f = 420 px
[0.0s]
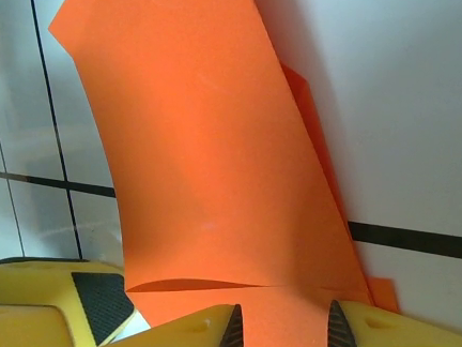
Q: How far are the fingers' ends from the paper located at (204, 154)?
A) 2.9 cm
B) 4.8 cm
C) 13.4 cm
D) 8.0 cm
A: B
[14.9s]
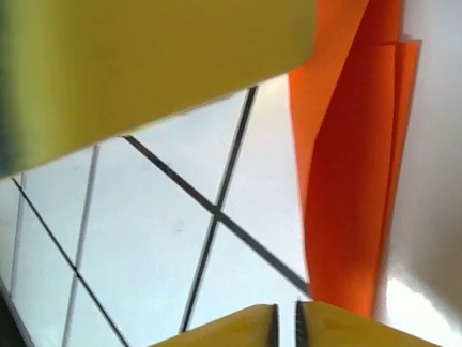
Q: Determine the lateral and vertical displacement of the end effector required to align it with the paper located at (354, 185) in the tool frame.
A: 1.9 cm right, then 1.6 cm up
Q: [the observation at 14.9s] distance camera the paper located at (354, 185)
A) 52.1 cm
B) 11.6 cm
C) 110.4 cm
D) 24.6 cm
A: B
